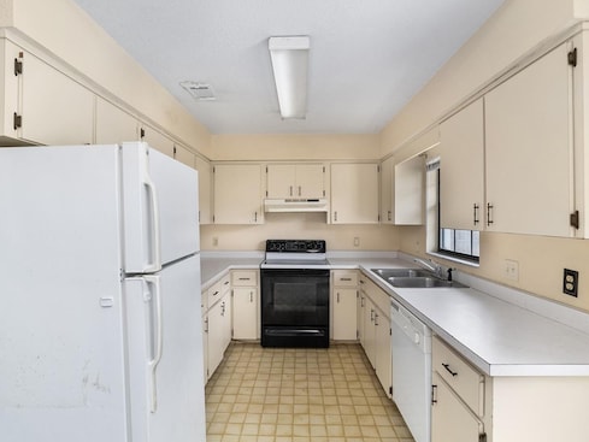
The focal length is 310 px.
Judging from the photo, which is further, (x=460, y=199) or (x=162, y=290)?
(x=460, y=199)

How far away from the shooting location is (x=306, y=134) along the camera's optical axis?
384 cm

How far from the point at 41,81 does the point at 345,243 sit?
3358 mm

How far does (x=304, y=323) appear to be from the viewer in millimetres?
3495

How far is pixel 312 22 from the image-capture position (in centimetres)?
162

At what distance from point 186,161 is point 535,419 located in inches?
120

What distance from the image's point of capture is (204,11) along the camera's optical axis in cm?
154

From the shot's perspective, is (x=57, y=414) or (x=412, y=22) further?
(x=412, y=22)

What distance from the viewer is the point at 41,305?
1.17m

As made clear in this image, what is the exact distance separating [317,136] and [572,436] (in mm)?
3380

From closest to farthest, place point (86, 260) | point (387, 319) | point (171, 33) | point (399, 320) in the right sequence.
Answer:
point (86, 260) → point (171, 33) → point (399, 320) → point (387, 319)

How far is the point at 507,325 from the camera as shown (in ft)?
4.84

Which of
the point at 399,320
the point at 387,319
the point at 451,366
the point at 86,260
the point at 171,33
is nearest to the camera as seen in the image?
the point at 86,260

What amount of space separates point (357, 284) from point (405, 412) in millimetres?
1585

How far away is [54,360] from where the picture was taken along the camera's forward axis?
1188mm

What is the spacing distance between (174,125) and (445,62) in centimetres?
220

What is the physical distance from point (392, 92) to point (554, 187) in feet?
5.46

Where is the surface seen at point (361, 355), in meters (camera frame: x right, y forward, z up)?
(0.72, 3.33, -1.45)

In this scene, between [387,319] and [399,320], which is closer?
[399,320]

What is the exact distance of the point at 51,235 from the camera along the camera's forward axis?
3.83ft

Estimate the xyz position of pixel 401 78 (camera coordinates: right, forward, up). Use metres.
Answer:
(0.81, 2.31, 1.08)

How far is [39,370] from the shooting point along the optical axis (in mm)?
1191

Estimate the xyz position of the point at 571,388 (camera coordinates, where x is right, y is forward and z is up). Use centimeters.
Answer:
(101, 113, -61)
